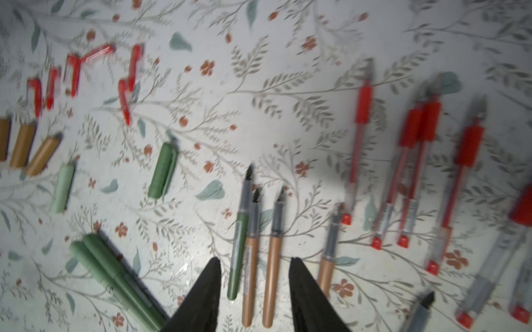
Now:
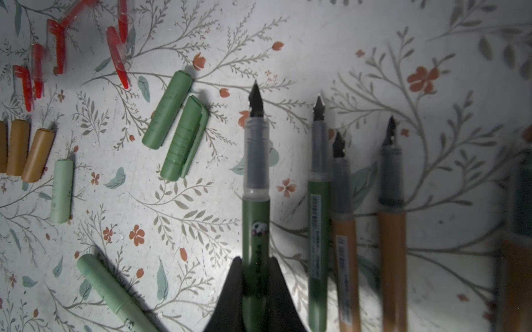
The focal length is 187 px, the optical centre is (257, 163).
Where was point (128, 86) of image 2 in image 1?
[129, 123]
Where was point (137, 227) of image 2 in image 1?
[122, 223]
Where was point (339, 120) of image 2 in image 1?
[259, 180]
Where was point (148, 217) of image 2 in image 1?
[132, 218]
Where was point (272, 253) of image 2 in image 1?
[213, 252]
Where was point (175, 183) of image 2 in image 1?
[156, 198]
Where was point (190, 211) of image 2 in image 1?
[164, 218]
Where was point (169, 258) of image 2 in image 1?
[144, 248]
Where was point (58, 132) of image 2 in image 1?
[63, 140]
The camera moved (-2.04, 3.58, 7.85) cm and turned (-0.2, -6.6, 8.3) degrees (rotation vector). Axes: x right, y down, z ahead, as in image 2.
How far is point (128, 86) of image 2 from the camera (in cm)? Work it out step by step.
Same point in image 1: (129, 123)
Lens distortion: small, but non-square pixels can throw off triangulation
Depth by eye ≈ 15.9 cm
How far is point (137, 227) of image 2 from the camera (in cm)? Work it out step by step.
Same point in image 1: (122, 223)
Lens distortion: small
Without the rotation = (122, 223) rotated by (0.2, 6.6, -8.3) degrees = (161, 234)
Parallax in x = 161 − 137 = 24 px
Pixels from centre = 161 − 257 = -96 px
Depth = (focal length × move right − pixels from centre × move ahead) / parallax = (187 × (-2.04) − (-96) × 7.85) / 24 = (-381.48 − (-753.6)) / 24 = 372.12 / 24 = 15.5 cm
